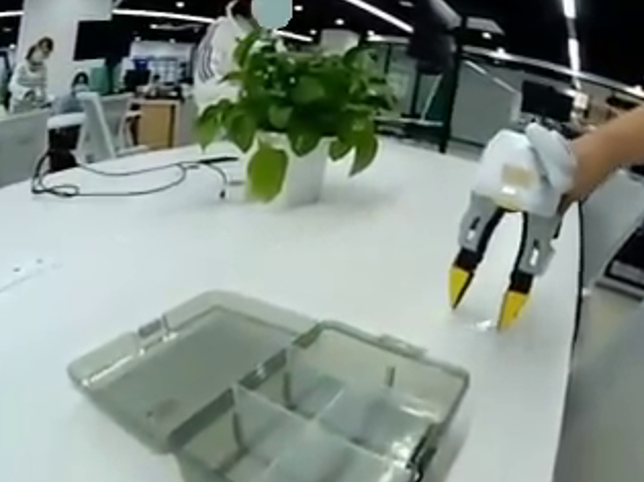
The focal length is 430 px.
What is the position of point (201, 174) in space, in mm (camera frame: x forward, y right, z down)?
(973, -282, -160)

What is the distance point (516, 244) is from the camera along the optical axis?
2.385 ft

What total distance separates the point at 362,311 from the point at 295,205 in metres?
0.37

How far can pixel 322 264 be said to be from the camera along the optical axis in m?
0.54

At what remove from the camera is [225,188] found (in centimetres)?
85.5

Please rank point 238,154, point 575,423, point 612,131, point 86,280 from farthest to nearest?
point 238,154, point 86,280, point 612,131, point 575,423

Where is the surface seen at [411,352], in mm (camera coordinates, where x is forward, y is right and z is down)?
(289, 62, 78)

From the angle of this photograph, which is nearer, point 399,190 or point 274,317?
point 274,317

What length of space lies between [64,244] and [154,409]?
1.389 ft

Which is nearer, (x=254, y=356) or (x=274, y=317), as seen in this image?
(x=254, y=356)

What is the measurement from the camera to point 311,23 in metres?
5.44

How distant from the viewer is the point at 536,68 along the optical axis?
4962 millimetres

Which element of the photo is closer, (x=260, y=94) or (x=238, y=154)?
(x=260, y=94)

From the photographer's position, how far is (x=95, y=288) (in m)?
0.43

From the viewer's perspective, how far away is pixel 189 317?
347 millimetres

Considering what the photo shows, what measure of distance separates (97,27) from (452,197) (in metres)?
3.62

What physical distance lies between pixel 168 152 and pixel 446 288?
40.39 inches

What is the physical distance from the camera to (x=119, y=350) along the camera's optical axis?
0.29 meters

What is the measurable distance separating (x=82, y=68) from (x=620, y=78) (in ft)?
21.34

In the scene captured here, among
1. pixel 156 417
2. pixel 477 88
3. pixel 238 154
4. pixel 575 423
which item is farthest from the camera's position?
pixel 477 88

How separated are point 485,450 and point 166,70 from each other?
18.806ft

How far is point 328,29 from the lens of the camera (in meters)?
5.41

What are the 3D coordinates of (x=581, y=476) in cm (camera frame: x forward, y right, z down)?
(22.9, 18.1, 16.4)
